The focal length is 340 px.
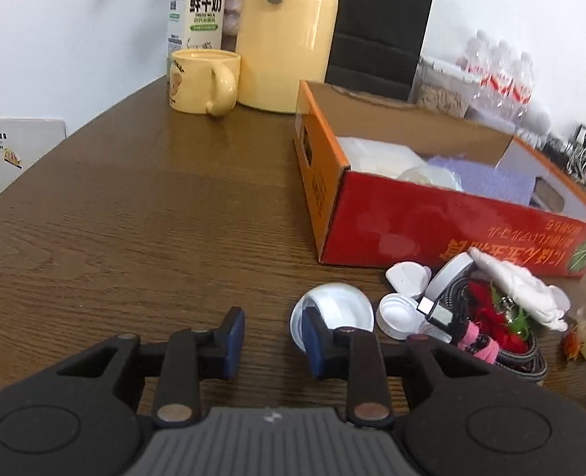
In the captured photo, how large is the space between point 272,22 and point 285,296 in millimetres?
362

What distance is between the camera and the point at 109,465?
40mm

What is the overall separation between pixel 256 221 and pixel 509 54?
0.710 m

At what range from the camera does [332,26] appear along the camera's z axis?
1.361ft

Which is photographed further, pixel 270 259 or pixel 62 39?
pixel 62 39

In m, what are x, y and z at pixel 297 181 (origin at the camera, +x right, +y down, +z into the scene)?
(0.004, -0.052, 0.307)

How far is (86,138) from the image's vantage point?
32.0 cm

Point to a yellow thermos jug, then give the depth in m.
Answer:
[288,28], 0.379 m

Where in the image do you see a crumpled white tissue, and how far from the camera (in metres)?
(520, 289), 0.171 metres

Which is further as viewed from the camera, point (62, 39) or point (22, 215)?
point (62, 39)

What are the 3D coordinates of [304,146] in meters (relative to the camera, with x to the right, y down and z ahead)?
(0.011, -0.083, 0.298)

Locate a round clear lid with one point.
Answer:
(333, 314)

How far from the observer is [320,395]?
0.497 ft

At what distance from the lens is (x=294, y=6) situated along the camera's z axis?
1.183 feet

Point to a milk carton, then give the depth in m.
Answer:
[198, 8], 0.422 m

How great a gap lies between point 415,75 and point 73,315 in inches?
24.75

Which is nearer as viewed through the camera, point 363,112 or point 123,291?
point 123,291

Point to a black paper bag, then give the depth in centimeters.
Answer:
(380, 17), 47.6 centimeters

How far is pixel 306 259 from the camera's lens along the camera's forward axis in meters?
0.226

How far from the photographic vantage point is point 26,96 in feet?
2.170

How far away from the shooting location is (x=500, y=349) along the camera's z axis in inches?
5.84

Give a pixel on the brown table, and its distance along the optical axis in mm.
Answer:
[119, 210], 233 mm

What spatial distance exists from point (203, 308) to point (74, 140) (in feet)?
0.921
